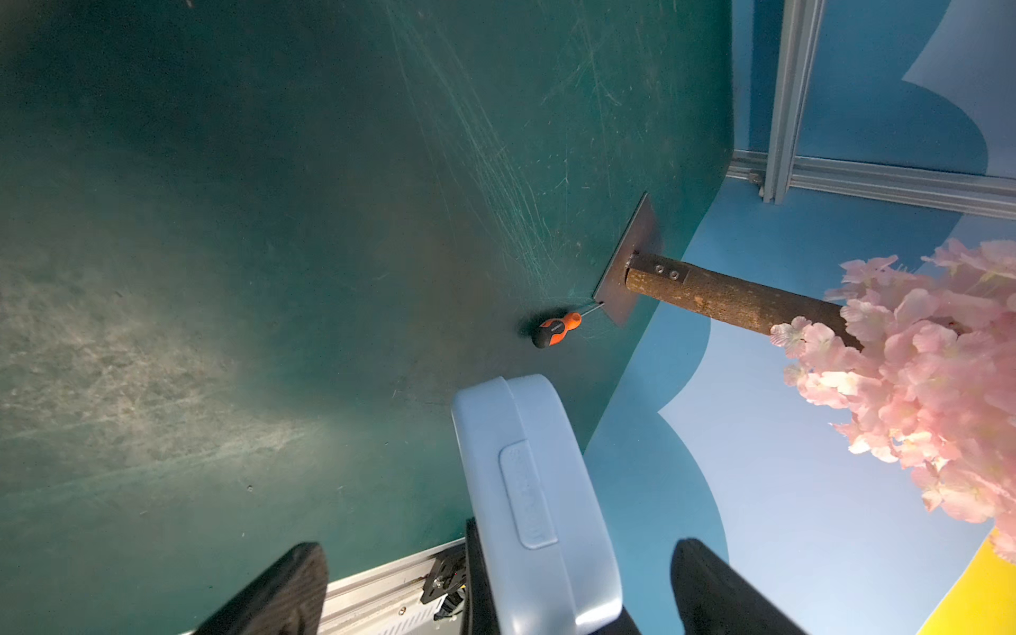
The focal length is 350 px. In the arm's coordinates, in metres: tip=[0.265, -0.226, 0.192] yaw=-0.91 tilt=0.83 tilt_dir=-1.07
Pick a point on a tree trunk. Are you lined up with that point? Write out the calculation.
Tree trunk: at (731, 299)
Going straight down, the gripper lands at: (265, 310)
Error right in the picture ~ 0.410 m
Error up in the picture ~ -0.095 m, ignoring height (the point only appears above the landing spot because of the viewpoint)
Picture right, in the arm's axes = (cos(yaw), sin(yaw)) = (cos(-0.91), sin(-0.91)) = (0.614, -0.790)
Picture up, in the arm's axes = (-sin(yaw), cos(yaw)) = (0.790, 0.614)
Move = error right * picture right + error up * picture up = 0.410 * (0.614, -0.790) + (-0.095) * (0.790, 0.614) = (0.177, -0.382) m
Target = tip + move = (0.265, -0.226) + (0.177, -0.382) = (0.442, -0.608) m
Length of the move = sqrt(0.177**2 + (-0.382)**2) = 0.421 m
Lined up (within 0.02 m)? 0.421 >= 0.02, so no
